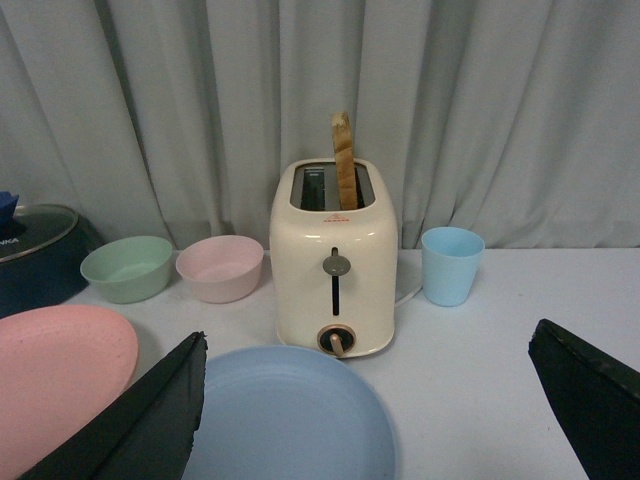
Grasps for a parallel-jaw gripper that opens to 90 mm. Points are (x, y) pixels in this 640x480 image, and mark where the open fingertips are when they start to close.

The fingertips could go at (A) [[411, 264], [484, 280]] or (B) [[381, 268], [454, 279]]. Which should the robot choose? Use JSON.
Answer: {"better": "A", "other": "finger_hits_object"}

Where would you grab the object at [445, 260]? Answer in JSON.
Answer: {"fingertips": [[410, 265], [485, 278]]}

